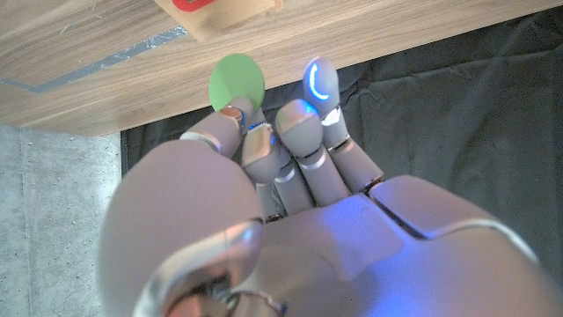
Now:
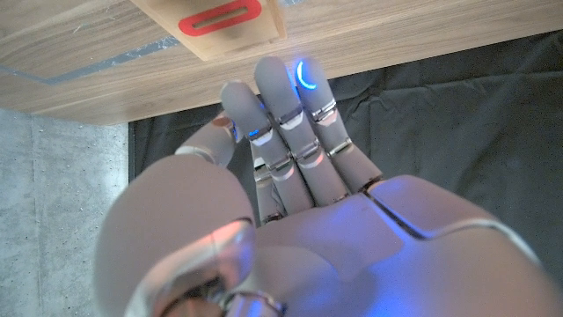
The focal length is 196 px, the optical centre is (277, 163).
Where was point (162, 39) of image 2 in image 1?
[150, 37]
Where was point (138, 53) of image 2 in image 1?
[127, 54]
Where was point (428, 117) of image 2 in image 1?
[417, 105]
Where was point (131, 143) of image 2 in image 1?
[124, 153]
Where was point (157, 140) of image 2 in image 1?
[151, 147]
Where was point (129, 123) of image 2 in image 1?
[121, 133]
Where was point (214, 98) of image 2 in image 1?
[205, 100]
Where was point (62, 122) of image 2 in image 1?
[51, 135]
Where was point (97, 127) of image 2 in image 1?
[88, 138]
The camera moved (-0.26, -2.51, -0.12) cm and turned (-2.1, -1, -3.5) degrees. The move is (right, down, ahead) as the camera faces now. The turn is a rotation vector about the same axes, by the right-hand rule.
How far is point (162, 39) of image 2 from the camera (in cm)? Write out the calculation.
In image 1: (150, 37)
Lens distortion: small, but non-square pixels can throw off triangulation
Depth by eye: about 29.0 cm
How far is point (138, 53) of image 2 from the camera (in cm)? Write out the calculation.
In image 1: (127, 54)
Lens distortion: small, but non-square pixels can throw off triangulation
Depth by eye: about 31.4 cm
